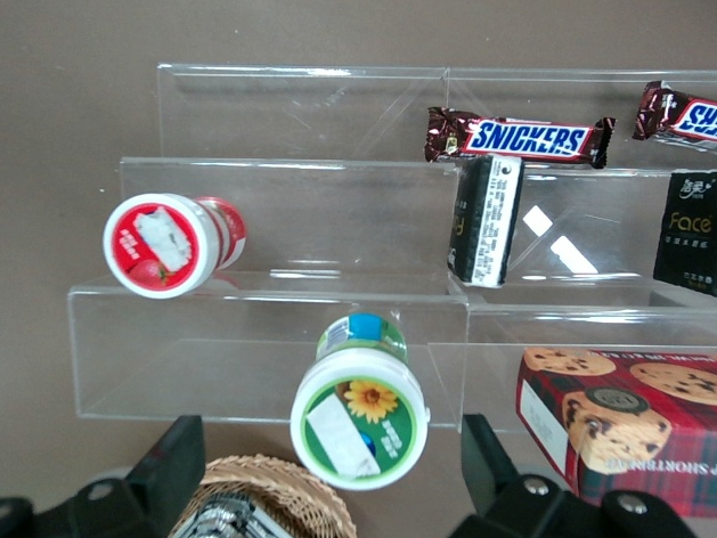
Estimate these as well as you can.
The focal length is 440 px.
- Which of these two is further from the camera: point column 456, row 260, point column 78, row 441?
[1] point column 78, row 441
[2] point column 456, row 260
- 1
- Q: distance between point column 315, row 43 and point column 524, row 262?
[1] 41.9 cm
[2] 25.8 cm
- 2
- For the log: distance between point column 38, row 135 and point column 453, row 73?
[1] 36.4 cm
[2] 63.2 cm
- 1
- How far away does point column 524, row 262 sit from the point where this was shot?
[1] 9.2 cm
[2] 18.6 cm
[3] 37.8 cm
- 3
